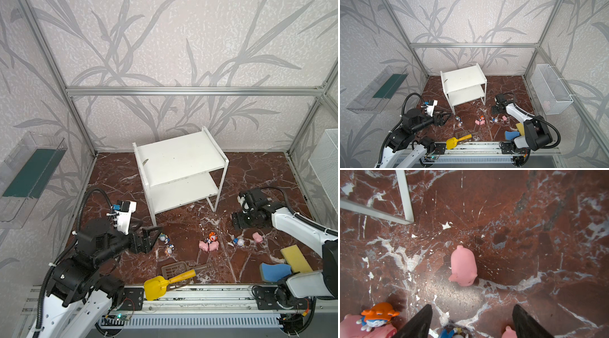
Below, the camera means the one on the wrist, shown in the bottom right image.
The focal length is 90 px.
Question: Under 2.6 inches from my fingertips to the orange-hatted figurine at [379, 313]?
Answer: No.

